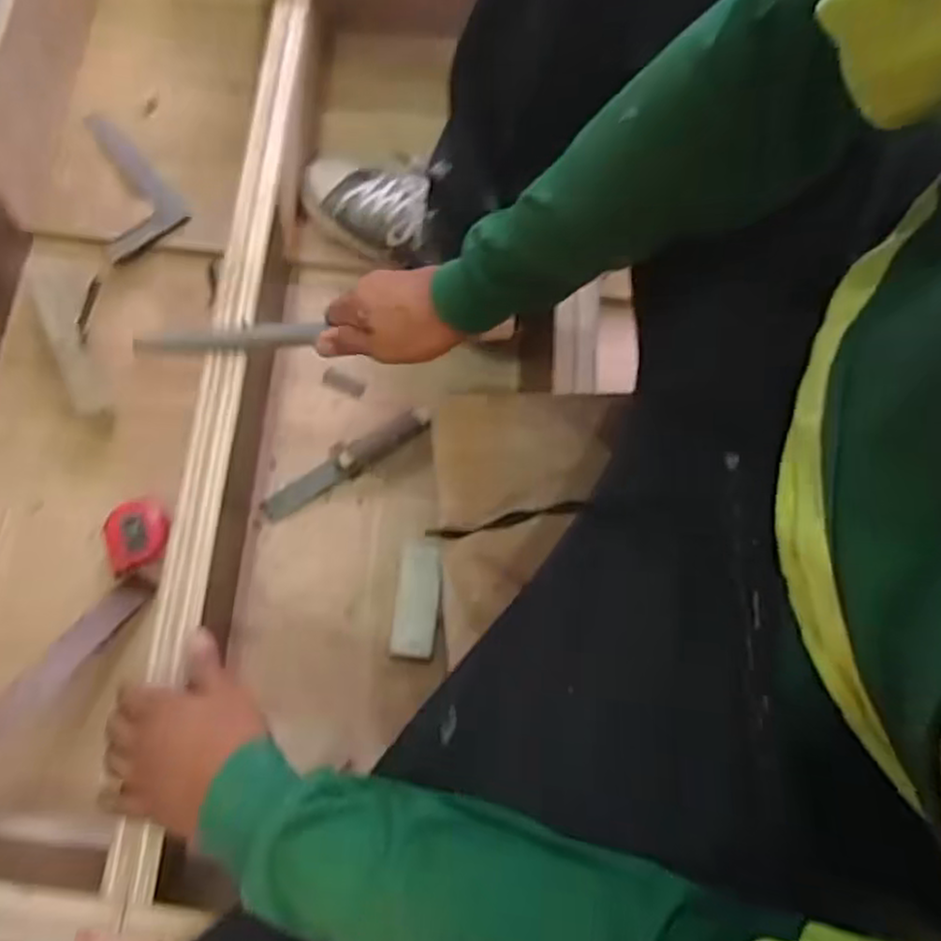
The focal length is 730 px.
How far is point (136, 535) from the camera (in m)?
0.66
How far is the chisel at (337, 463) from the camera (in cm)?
73.1
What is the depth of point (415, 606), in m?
0.69
